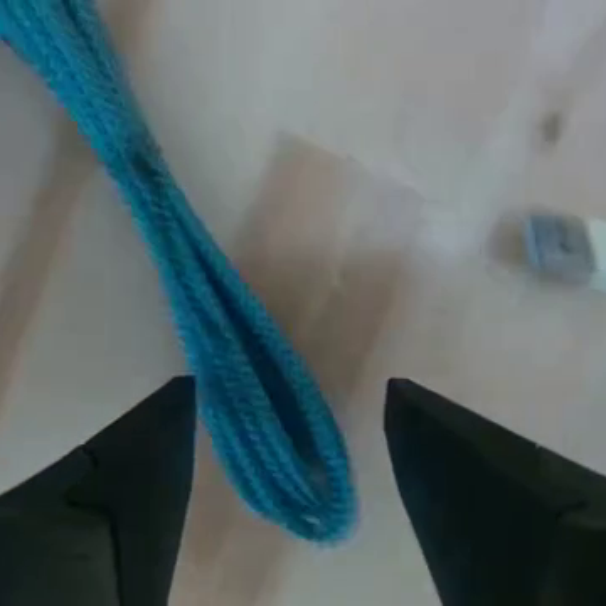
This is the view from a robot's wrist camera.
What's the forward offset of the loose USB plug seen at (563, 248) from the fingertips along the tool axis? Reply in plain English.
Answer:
For the fingertips to be even with the loose USB plug seen at (563, 248), the arm must advance 3.0 centimeters.
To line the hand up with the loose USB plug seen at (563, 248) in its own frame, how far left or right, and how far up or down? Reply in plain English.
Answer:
The alignment correction needed for the loose USB plug seen at (563, 248) in the gripper's frame is 6.6 centimeters right and 2.3 centimeters up.
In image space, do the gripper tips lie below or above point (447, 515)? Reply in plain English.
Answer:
In the shot, the gripper tips are above point (447, 515).
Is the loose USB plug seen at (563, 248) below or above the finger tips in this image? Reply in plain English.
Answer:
The loose USB plug seen at (563, 248) appears above the finger tips in the image.
